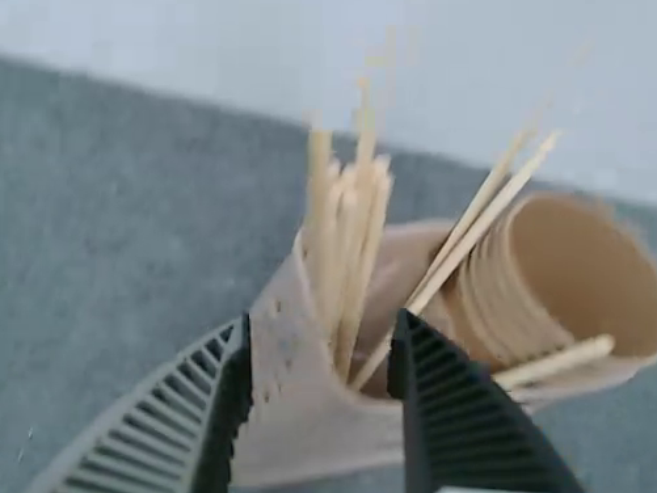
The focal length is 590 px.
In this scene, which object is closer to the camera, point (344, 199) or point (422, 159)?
point (344, 199)

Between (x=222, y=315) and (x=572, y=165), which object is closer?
(x=222, y=315)

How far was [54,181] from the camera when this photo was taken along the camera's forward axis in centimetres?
36.9

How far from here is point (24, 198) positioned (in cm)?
35.4

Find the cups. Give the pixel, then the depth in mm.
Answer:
(564, 281), 276 mm

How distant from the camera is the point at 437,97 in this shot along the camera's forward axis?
485 millimetres

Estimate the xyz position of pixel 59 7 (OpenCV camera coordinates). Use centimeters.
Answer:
(-17.5, -15.6, 37.5)

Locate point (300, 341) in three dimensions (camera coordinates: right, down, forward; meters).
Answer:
(-0.010, 0.033, 0.208)

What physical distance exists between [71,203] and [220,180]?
4.18 inches

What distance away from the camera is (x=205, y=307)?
0.366 m

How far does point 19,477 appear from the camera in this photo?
0.905 ft

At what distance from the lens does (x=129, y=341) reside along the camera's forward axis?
0.333 metres

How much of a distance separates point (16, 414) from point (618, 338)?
28.1 cm

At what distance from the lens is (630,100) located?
51.3cm

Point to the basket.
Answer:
(307,425)

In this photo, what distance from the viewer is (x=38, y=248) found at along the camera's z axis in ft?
1.118

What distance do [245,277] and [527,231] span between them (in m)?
0.192

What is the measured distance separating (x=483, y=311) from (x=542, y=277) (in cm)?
5.4

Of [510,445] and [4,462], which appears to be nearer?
[510,445]
